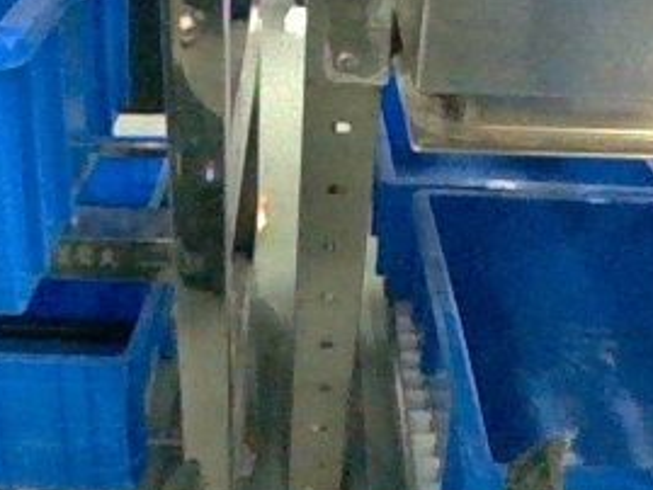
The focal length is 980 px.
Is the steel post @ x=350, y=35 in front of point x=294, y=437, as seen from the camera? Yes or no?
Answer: yes
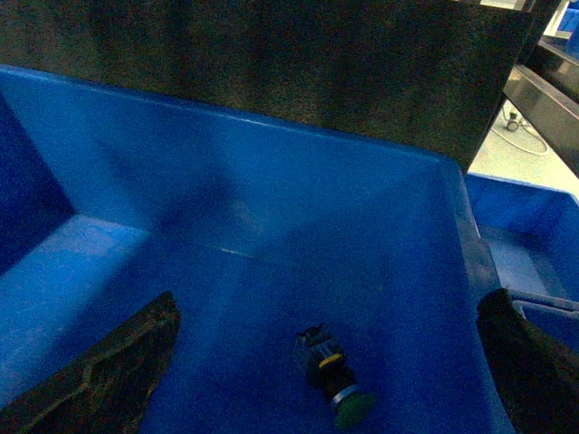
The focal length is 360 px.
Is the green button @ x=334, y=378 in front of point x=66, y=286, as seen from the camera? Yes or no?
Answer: yes
